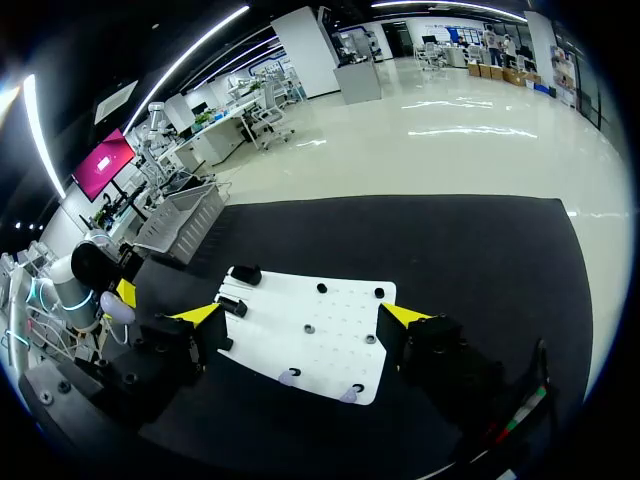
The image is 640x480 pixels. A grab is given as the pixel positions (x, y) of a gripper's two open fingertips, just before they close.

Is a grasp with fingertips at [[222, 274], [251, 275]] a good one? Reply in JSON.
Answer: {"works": false, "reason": "finger_hits_object"}

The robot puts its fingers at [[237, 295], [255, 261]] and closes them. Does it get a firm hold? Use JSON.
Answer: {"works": true}

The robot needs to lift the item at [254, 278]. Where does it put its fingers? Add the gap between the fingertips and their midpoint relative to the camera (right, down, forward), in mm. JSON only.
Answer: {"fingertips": [[234, 279], [267, 281]], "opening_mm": 75, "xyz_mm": [-99, 81, 346]}

